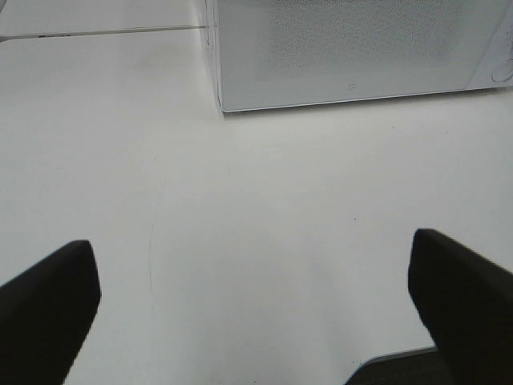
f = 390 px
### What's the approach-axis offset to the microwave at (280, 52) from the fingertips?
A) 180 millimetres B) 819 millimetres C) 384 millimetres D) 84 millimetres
C

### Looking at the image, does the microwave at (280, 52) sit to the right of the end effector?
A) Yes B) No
A

